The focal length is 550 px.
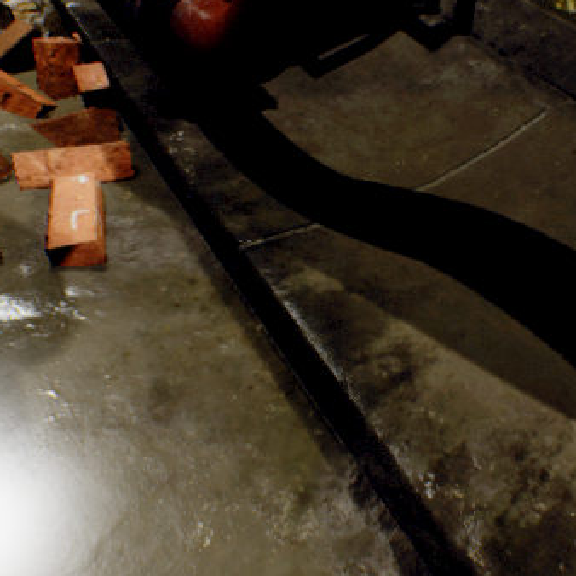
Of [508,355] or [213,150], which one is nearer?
[508,355]

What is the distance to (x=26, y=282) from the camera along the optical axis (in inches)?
56.8

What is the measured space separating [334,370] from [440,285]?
1.43 ft

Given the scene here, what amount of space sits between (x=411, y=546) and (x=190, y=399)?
22.1 inches

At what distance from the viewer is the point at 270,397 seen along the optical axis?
1.33 meters

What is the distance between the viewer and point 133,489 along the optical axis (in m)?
1.14

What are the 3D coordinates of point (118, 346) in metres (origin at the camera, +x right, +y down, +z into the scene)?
(-0.38, 0.13, 1.36)

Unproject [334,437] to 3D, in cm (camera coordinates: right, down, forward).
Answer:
(12, 33, 129)

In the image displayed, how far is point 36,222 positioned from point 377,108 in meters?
1.22

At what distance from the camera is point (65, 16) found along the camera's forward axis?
7.71 ft

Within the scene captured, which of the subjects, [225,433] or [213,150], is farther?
[213,150]

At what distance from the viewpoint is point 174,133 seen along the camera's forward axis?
1.81 meters

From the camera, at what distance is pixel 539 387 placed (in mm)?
1294

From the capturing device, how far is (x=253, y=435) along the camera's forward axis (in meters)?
1.26

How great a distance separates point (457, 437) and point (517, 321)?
1.35 feet

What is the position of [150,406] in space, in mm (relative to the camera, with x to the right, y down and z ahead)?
(-285, 246, 1269)

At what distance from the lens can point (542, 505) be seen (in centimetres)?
110

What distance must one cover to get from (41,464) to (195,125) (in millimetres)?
1146

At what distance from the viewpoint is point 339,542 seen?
3.72 ft

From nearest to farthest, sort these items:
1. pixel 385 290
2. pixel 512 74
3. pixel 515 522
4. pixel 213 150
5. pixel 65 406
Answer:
pixel 515 522, pixel 65 406, pixel 385 290, pixel 213 150, pixel 512 74

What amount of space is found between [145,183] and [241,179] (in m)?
0.33

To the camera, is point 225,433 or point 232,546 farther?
point 225,433

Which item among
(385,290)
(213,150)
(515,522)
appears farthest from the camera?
(213,150)
